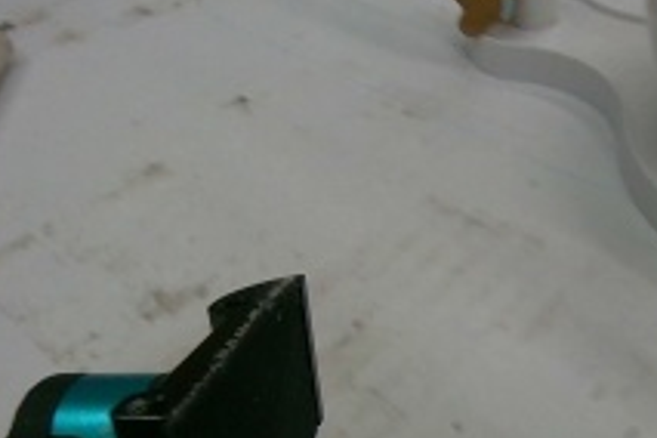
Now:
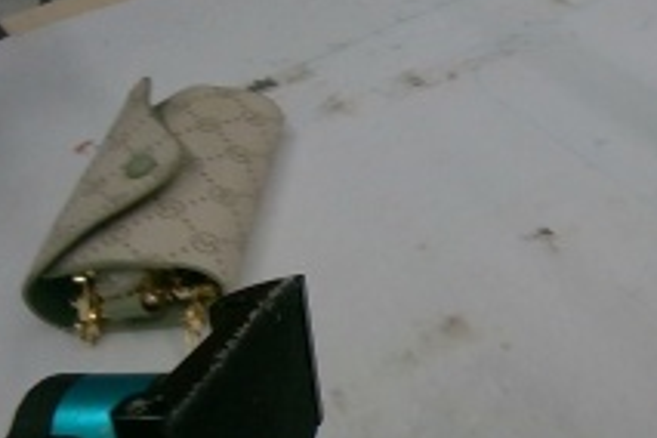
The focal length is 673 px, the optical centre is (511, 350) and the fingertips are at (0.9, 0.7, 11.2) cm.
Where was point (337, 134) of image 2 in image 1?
[65, 55]
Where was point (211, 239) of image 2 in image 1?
out of view
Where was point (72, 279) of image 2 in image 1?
out of view
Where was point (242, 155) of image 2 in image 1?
out of view
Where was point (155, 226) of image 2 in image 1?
out of view
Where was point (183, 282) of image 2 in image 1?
out of view
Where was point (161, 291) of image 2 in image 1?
out of view
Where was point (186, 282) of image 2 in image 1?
out of view
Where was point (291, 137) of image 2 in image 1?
[21, 61]
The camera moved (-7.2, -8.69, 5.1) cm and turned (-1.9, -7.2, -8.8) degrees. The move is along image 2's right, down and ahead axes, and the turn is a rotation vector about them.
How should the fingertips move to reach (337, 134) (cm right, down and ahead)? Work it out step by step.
In image 1: (65, 55)
Lens distortion: small
Corrected for the turn = (65, 55) rotated by (1.9, 7.2, 8.8) degrees = (220, -7)
Disparity in y = -7 - 134 = -141 px
Pixels from centre = -7 - 350 = -357 px
Depth = (focal length · move down - pixels from centre · move ahead) / disparity = (673 · (-8.69) - (-357) · 5.1) / (-141) = (-5848.37 - (-1820.7)) / (-141) = -4027.67 / (-141) = 28.6 cm
Right of the camera = (x - centre x) · depth / focal length = (337 - 511) · 28.6 / 673 = -7.4 cm
Down from the camera = (y - centre y) · depth / focal length = (134 - 350) · 28.6 / 673 = -9.2 cm
Offset = (right, down, depth) - fingertips = (-7.4, -9.2, 28.6) - (0.9, 0.7, 11.2) = (-8.3, -9.9, 17.4) cm
Between the fingers? no
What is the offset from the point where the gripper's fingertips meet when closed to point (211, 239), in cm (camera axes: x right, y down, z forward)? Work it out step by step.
In image 1: out of view, so can't triangulate
Depth by eye ≈ 21.6 cm
Right of the camera = (x - centre x) · depth / focal length = (211 - 511) · 21.6 / 673 = -9.6 cm
Down from the camera = (y - centre y) · depth / focal length = (239 - 350) · 21.6 / 673 = -3.6 cm
Offset = (right, down, depth) - fingertips = (-9.6, -3.6, 21.6) - (0.9, 0.7, 11.2) = (-10.5, -4.3, 10.4) cm
Between the fingers? no
